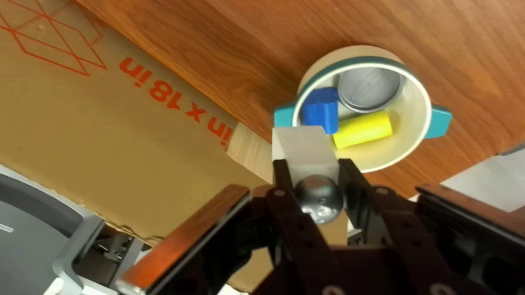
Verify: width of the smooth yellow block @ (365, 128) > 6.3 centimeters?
No
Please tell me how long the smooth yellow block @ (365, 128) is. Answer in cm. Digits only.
6.1
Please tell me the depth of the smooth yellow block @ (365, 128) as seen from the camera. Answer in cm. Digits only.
32.9
